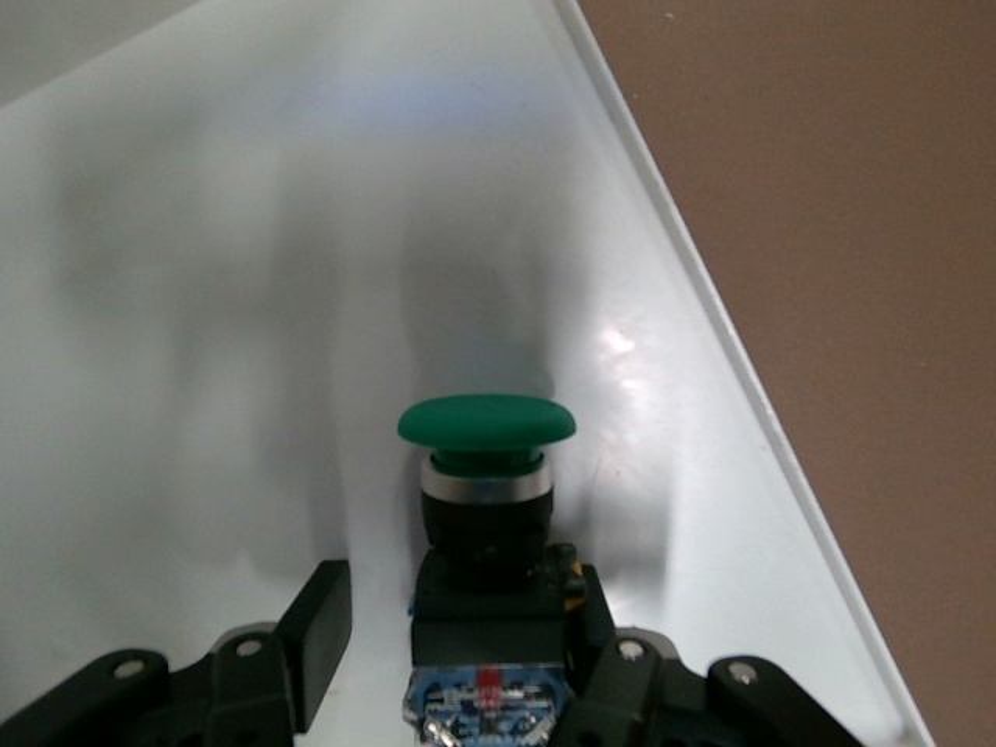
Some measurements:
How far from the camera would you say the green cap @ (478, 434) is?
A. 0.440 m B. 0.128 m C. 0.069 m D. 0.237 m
B
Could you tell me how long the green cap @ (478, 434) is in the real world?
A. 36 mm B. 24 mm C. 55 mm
A
